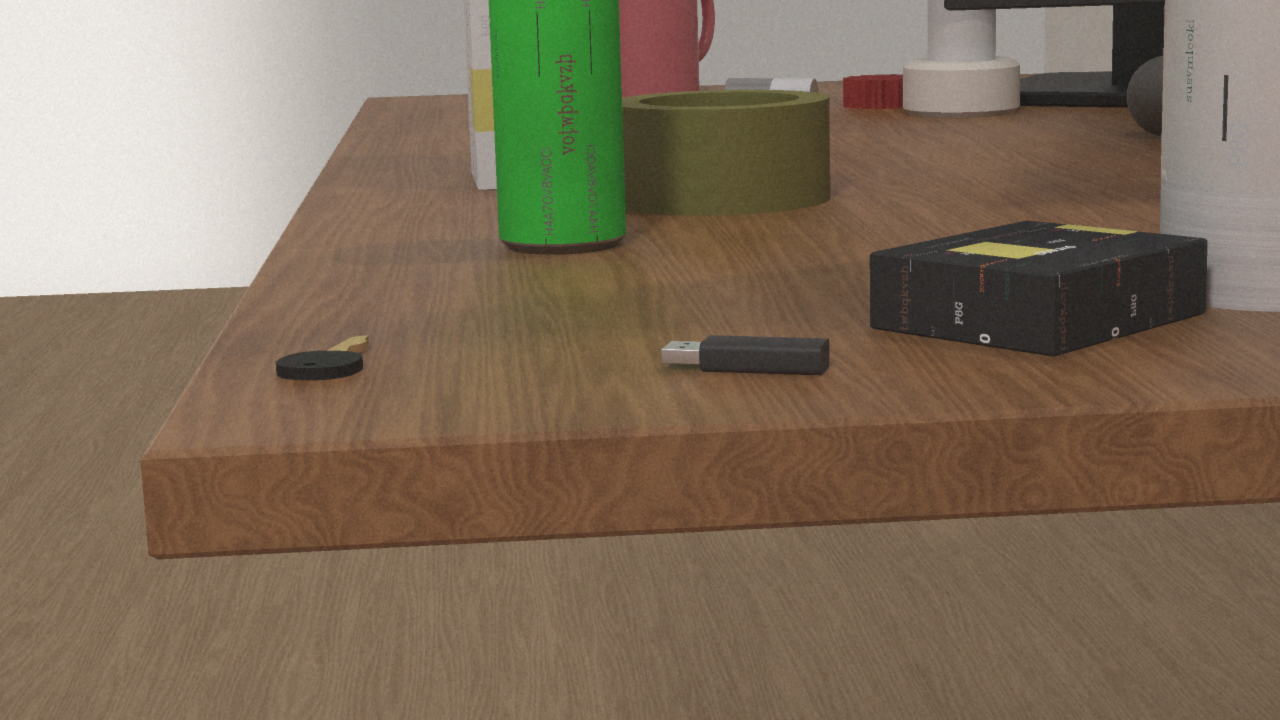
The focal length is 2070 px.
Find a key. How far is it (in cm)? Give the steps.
Location: (324, 362)
Edge pixels: (278, 376), (359, 354)
Apparent size = √((359 − 278)² + (376 − 354)²) = 84 px
Real size ≈ 2.7 cm
Depth = focal length × real size / apparent size = 2070 × 2.7 / 84 = 66.5 cm
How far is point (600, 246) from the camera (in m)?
0.845
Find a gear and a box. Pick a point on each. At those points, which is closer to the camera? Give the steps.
Gear: pixel (873, 91), depth ≈ 141.7 cm
Box: pixel (1038, 286), depth ≈ 62.3 cm
Depths: 62.3 < 141.7
Closer: box
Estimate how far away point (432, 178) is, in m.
1.106
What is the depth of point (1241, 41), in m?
0.669
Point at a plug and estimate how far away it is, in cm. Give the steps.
Location: (752, 354)
Edge pixels: (661, 352), (829, 356)
Apparent size = √((829 − 661)² + (356 − 352)²) = 168 px
Real size ≈ 5.1 cm
Depth = focal length × real size / apparent size = 2070 × 5.1 / 168 = 62.8 cm
